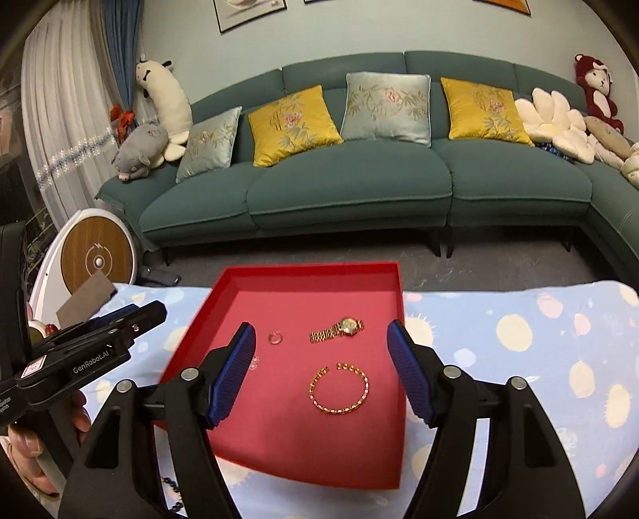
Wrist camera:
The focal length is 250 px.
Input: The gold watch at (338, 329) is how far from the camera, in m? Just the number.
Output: 0.273
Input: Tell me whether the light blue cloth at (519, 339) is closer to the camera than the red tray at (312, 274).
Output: Yes.
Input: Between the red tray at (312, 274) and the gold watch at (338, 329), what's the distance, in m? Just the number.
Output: 0.082
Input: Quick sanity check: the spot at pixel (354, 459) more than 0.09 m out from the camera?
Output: Yes.
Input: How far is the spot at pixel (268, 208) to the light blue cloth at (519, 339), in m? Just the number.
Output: 0.797
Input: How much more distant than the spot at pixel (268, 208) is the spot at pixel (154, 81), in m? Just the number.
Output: 0.314
